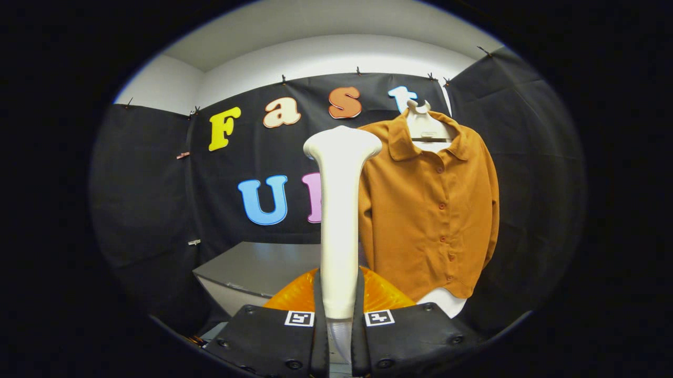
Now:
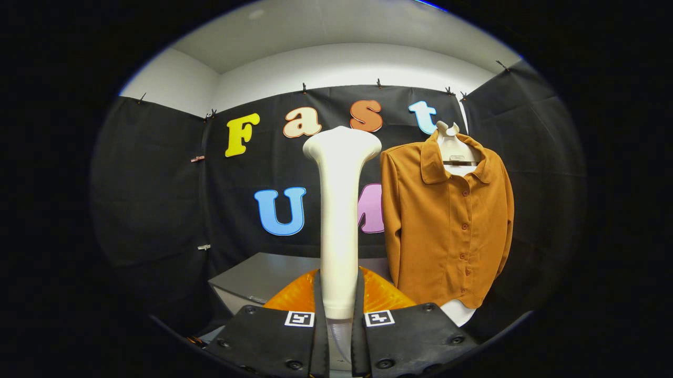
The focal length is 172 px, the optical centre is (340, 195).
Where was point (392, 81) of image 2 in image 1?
[372, 69]
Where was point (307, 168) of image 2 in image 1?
[289, 157]
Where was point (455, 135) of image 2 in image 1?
[427, 113]
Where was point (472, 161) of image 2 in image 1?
[447, 138]
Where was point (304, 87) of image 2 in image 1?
[283, 79]
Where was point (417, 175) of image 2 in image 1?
[385, 152]
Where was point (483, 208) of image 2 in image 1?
[462, 186]
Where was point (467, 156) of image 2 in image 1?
[440, 133]
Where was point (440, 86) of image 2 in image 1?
[422, 72]
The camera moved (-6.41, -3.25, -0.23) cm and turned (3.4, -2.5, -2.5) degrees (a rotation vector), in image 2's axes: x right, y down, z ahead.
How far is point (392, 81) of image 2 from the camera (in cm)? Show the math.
Match in image 1: (372, 69)
Lens distortion: too large to triangulate
Depth by eye ≈ 97.9 cm
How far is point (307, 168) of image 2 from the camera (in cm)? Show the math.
Match in image 1: (289, 157)
Lens distortion: too large to triangulate
Depth by eye ≈ 99.0 cm
